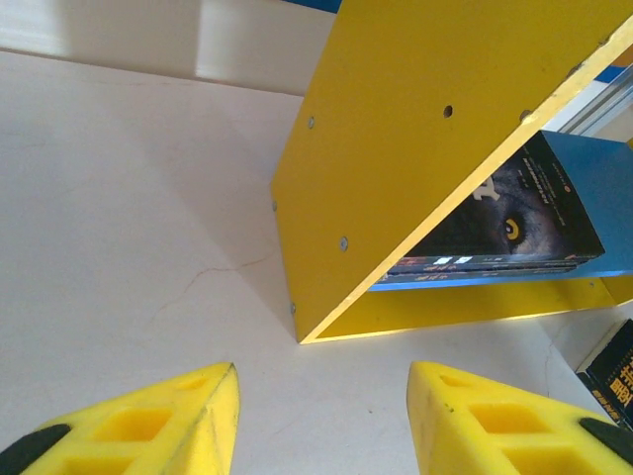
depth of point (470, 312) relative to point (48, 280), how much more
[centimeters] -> 13.0
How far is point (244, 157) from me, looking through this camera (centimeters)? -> 48.9
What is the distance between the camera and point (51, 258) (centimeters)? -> 35.0
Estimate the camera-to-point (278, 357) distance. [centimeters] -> 37.4
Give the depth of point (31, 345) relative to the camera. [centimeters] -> 31.1
